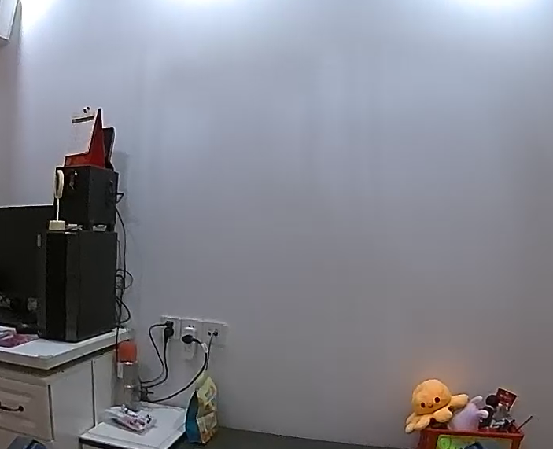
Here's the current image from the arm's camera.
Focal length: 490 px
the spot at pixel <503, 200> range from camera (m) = 1.52
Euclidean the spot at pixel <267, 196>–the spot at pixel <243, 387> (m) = 0.67
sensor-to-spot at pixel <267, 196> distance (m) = 1.66
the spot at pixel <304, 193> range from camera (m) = 1.64
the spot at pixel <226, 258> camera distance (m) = 1.67
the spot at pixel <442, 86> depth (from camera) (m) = 1.59
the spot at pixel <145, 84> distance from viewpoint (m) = 1.79
